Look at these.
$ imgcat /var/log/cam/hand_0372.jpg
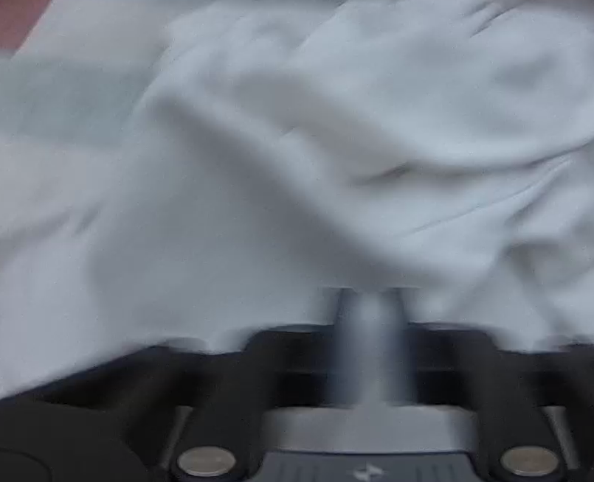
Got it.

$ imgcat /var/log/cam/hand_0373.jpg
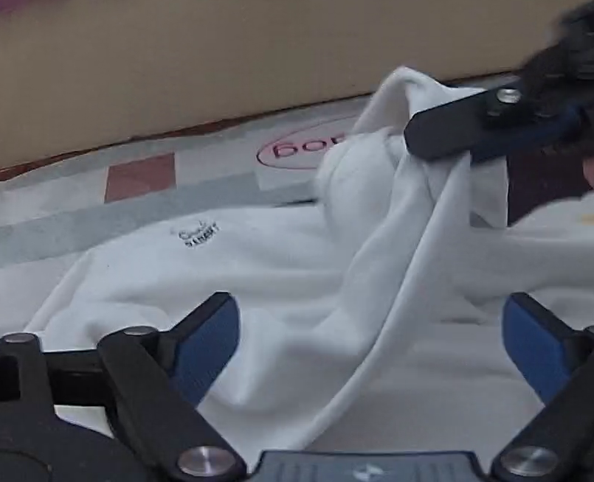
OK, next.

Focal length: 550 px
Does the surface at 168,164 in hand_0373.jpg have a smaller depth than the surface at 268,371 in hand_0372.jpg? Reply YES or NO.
NO.
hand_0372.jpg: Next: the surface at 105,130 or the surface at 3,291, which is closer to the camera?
The surface at 3,291.
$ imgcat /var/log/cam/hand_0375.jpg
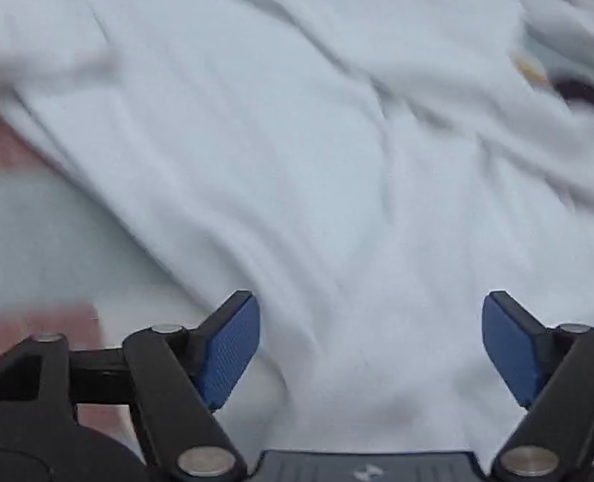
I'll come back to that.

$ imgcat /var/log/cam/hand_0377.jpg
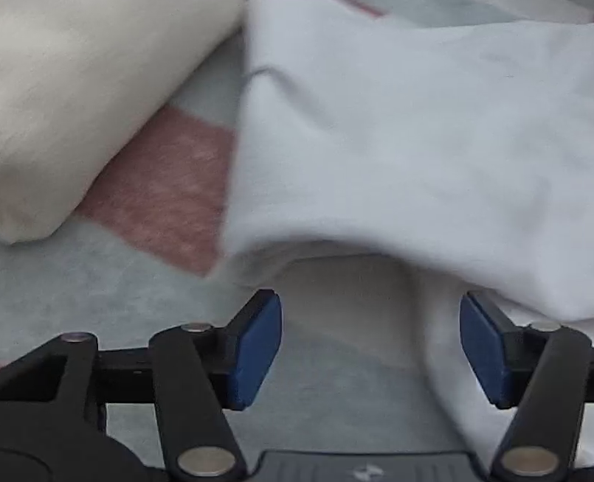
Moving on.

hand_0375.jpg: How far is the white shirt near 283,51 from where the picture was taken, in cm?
About 28.2 cm.
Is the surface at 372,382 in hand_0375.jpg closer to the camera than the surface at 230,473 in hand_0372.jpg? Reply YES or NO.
NO.
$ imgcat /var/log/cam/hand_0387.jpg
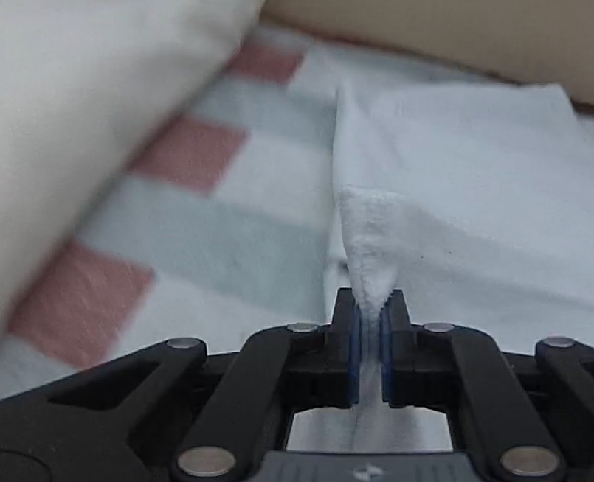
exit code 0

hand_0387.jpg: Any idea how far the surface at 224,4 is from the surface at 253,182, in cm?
About 16.2 cm.
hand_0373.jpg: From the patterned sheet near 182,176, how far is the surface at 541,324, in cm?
About 43.0 cm.
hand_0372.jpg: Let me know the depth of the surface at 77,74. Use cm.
About 29.0 cm.
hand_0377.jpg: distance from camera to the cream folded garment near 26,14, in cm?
About 15.8 cm.
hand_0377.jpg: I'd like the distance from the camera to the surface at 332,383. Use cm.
About 17.3 cm.
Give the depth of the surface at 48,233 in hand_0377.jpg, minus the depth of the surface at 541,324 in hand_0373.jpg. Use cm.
7.5 cm.
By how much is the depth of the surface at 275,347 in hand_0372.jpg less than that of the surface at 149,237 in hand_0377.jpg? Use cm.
9.7 cm.
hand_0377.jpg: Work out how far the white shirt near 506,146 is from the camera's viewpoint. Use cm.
About 21.6 cm.
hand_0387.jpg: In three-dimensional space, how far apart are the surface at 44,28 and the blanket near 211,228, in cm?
About 17.2 cm.
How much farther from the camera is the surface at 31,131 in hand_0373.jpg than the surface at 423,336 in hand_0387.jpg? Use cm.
43.2 cm.
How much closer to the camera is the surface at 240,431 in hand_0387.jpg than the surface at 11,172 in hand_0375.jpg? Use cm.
12.8 cm.
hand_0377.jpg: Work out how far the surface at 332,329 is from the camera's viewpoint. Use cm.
About 18.4 cm.
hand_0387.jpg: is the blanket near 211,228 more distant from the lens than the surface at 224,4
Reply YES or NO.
NO.
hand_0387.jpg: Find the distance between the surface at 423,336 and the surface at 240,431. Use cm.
About 4.7 cm.
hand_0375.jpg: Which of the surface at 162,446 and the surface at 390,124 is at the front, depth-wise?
The surface at 162,446.
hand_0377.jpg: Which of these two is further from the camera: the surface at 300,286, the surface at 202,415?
The surface at 300,286.
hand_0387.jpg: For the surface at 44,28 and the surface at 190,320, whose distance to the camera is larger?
The surface at 44,28.
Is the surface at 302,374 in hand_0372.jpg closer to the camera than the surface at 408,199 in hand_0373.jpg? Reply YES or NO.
YES.
